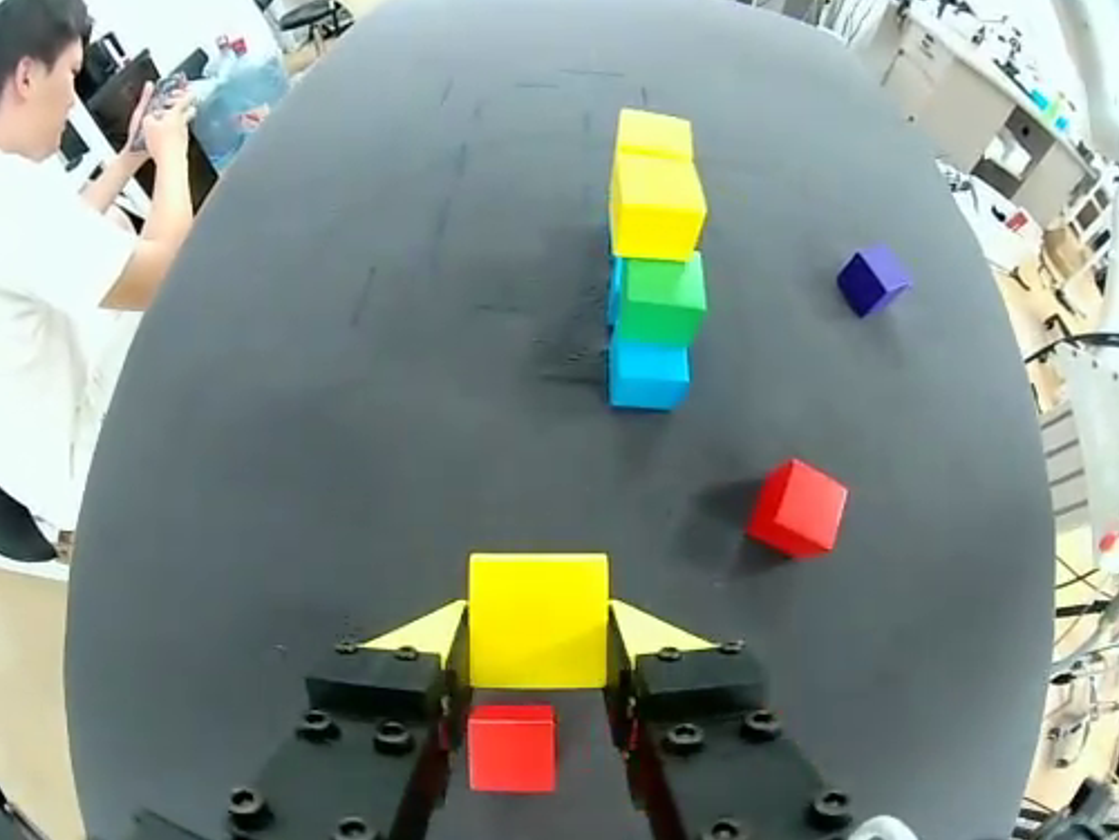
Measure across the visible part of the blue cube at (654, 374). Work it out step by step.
Actual span ≈ 3.3 cm
Opposite edges: (609, 374), (688, 374)
Apparent span = 688 − 609 = 79 px
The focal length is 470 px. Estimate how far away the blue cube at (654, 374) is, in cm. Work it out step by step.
Depth = focal length × actual span / apparent span = 470 × 3.3 / 79 = 19.6 cm
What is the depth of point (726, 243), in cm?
25.0
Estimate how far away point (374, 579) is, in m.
0.189
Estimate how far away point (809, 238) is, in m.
0.254
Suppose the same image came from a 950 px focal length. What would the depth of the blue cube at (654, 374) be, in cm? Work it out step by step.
Depth = focal length × actual span / apparent span = 950 × 3.3 / 79 = 39.7 cm
